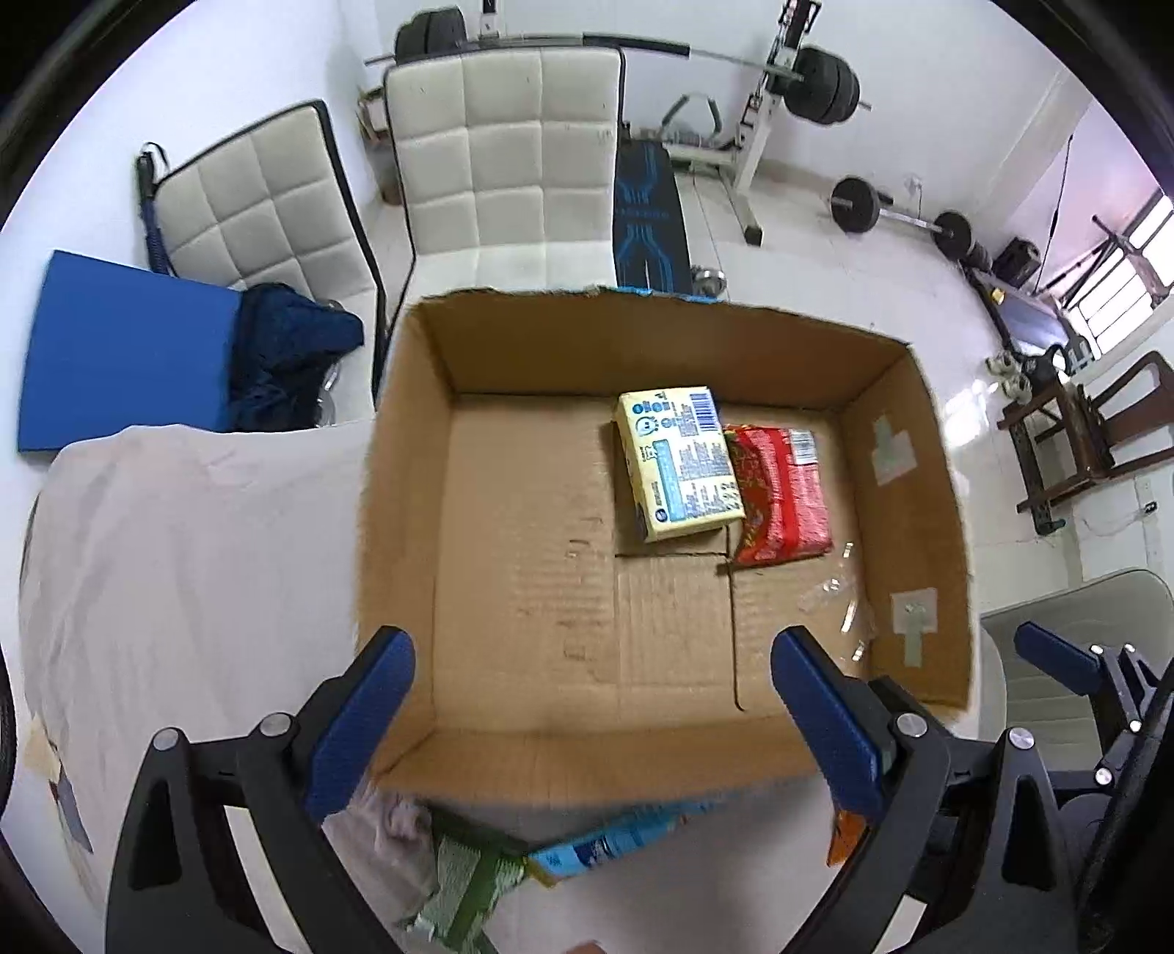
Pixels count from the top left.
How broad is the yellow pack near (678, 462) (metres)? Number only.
0.069
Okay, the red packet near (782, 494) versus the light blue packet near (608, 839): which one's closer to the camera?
light blue packet
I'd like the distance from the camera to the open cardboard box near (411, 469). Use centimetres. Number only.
24.6
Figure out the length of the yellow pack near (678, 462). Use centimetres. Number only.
9.9
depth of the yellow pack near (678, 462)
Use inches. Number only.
11.1
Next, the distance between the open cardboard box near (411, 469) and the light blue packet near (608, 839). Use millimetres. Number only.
264
